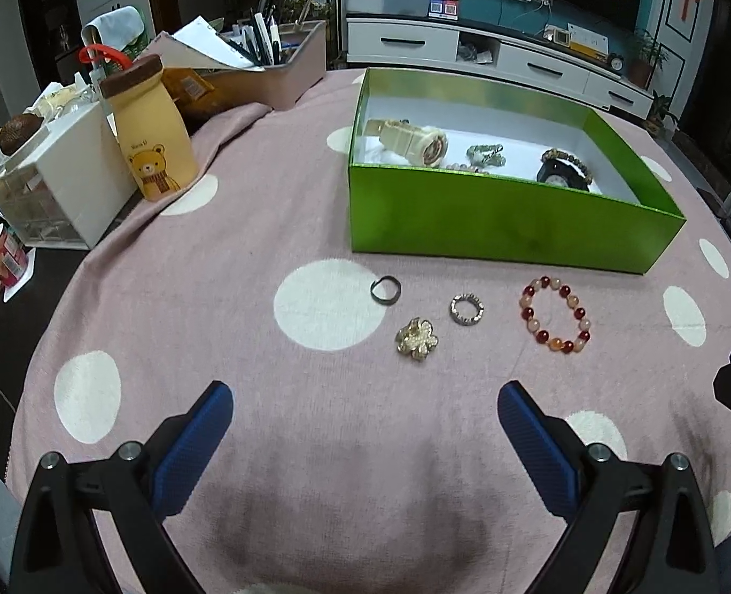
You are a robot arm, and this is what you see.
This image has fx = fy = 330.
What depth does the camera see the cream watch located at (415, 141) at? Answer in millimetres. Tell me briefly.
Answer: Looks like 257 mm.
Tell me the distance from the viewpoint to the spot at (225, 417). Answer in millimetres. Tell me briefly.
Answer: That's 102 mm.
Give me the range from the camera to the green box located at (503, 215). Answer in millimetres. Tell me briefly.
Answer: About 191 mm from the camera.
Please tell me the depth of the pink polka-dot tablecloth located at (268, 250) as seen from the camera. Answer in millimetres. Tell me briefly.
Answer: The camera is 233 mm from the pink polka-dot tablecloth located at (268, 250).
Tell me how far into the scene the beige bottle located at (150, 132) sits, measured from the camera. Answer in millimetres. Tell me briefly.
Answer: Roughly 220 mm.
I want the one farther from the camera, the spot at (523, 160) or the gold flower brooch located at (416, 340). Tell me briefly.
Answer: The spot at (523, 160) is more distant.
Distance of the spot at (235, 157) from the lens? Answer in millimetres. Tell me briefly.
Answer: Estimated at 308 mm.
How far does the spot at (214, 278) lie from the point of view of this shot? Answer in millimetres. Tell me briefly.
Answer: 218 mm or so.
